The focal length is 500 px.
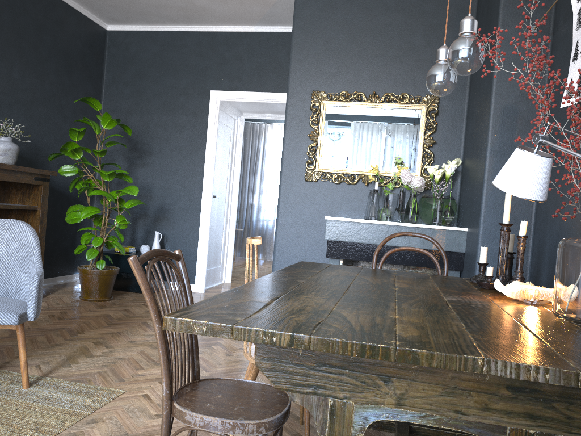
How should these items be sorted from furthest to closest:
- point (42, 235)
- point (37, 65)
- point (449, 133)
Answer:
point (37, 65), point (42, 235), point (449, 133)

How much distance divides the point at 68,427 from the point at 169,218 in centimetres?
385

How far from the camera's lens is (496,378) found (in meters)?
1.09

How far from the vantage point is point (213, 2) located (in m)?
5.01

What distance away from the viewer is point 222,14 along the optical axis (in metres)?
5.30

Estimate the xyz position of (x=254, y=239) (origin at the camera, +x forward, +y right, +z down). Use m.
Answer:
(2.03, -0.15, 0.06)

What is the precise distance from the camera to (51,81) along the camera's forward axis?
5090 mm

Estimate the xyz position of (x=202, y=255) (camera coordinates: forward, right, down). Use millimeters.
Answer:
(5671, -988, 335)

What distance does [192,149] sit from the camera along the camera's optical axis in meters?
5.73

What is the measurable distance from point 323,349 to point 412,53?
145 inches

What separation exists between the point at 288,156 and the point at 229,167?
2216mm

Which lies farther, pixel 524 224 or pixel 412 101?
pixel 412 101

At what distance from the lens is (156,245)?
5.52 metres

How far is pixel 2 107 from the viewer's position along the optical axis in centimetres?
449

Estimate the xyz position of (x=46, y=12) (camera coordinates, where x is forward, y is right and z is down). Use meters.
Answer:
(4.93, -2.39, -2.09)

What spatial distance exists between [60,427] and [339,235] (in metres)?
2.18

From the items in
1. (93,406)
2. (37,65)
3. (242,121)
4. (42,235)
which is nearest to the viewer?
(93,406)

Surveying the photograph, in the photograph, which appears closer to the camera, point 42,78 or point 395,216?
point 395,216

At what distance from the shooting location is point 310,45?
4.30 metres

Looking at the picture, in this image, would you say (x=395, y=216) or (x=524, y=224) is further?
(x=395, y=216)

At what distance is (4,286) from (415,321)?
2.29 m

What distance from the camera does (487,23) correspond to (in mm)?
3407

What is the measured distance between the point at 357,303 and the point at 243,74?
15.3 ft
